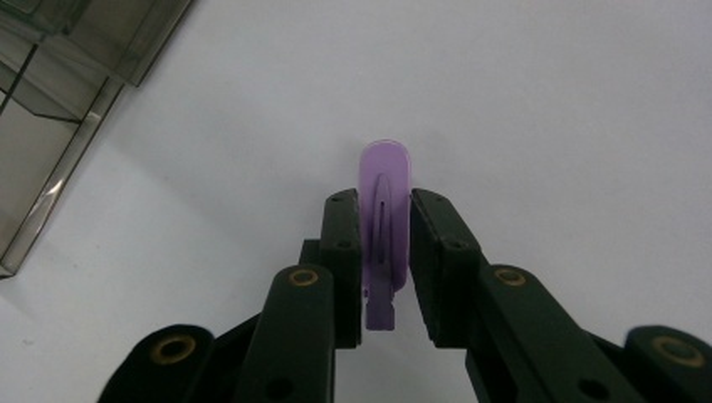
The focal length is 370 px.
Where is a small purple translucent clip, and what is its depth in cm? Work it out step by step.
Location: (383, 173)
Endpoints: (384, 141), (384, 329)
Size in the image = 329 - 141 = 188 px
Physical size ≈ 4.7 cm
Depth = focal length · physical size / size in the image = 370 · 4.7 / 188 = 9.2 cm
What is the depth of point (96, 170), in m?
0.133
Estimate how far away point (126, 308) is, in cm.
13.4
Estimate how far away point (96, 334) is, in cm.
13.5
